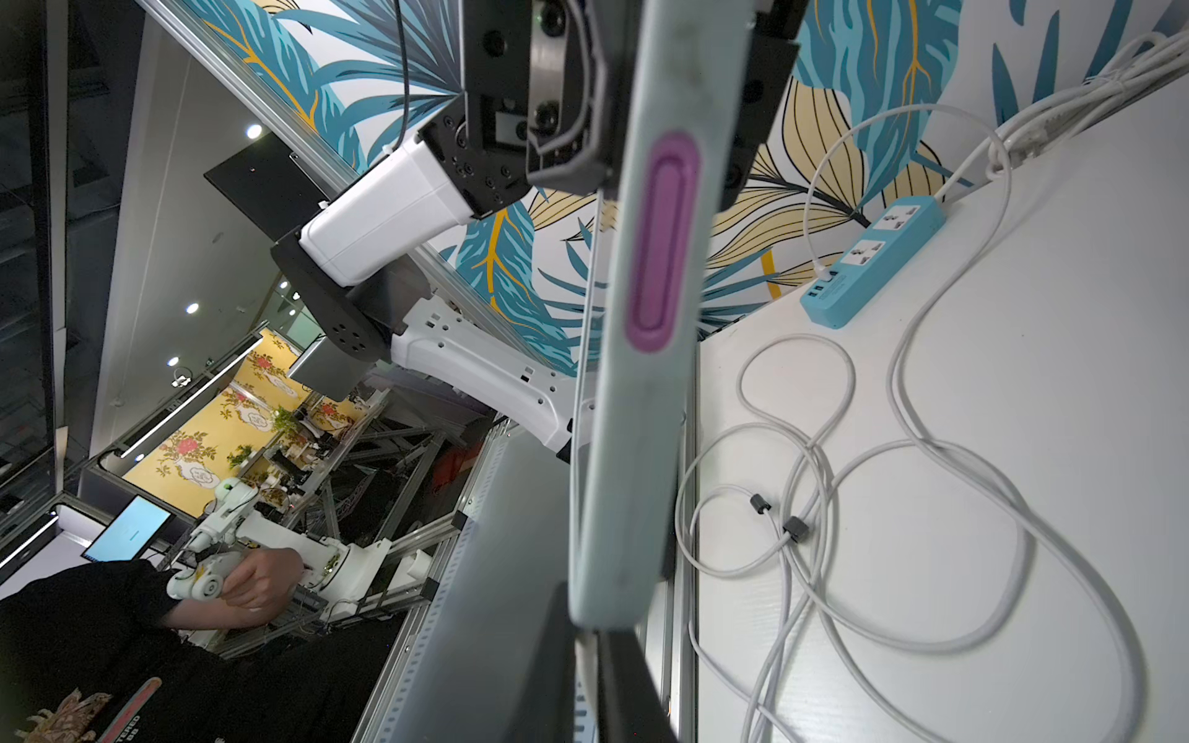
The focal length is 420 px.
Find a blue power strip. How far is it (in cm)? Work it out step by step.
Position in the image: (910, 223)
Edges: (856, 243), (891, 277)
Size in the image = √((891 - 856)² + (277 - 243)²) = 49 px
Real size ≈ 5.1 cm
Distance = focal length × real size / size in the image = 420 × 5.1 / 49 = 43.7 cm
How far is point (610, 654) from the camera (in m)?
0.07
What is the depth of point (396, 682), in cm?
64.9
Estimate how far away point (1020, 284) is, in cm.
35.2
